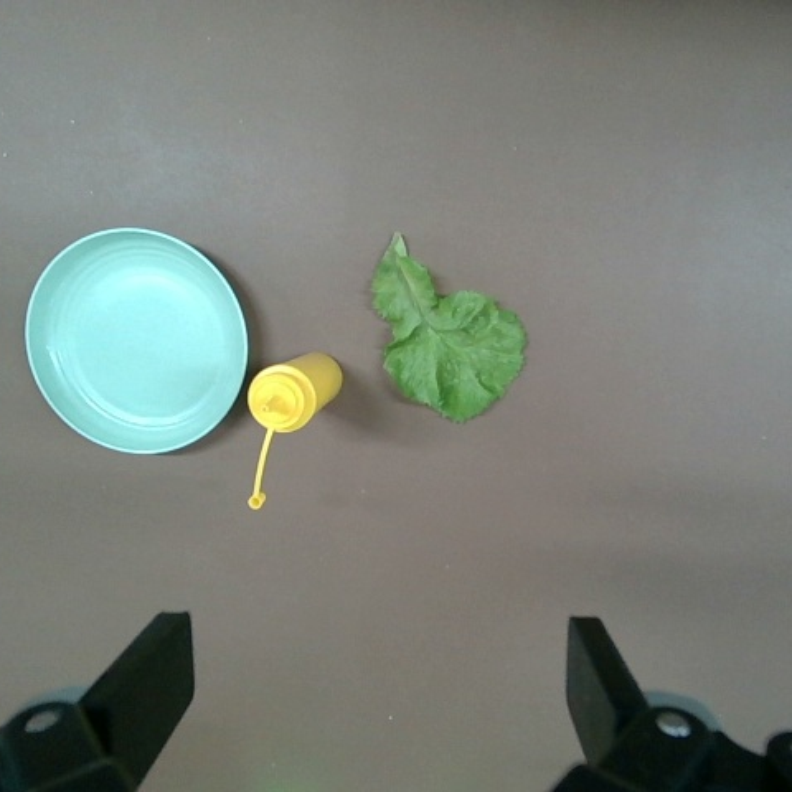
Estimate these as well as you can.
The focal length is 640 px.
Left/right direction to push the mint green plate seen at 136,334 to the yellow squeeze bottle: right.
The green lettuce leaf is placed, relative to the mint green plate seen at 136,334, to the right in this shot.
